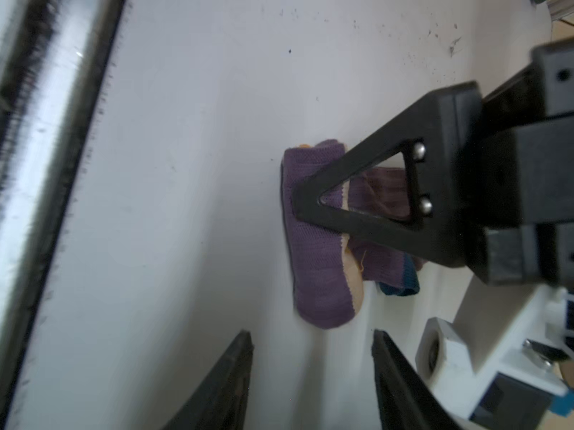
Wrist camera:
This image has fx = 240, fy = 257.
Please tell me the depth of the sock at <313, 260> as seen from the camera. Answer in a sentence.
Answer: From the lens, the sock at <313, 260> is about 132 mm away.
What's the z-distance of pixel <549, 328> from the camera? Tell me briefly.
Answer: In camera coordinates, pixel <549, 328> has a depth of 99 mm.
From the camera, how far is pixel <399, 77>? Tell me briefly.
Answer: The depth of pixel <399, 77> is 196 mm.
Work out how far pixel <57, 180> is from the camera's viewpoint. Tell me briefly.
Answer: The scene depth at pixel <57, 180> is 97 mm.
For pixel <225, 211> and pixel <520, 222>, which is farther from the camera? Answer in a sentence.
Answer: Between pixel <520, 222> and pixel <225, 211>, the one that lies farther from the camera is pixel <225, 211>.
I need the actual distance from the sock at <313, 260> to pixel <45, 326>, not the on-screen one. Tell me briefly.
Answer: The sock at <313, 260> and pixel <45, 326> are 108 mm apart.
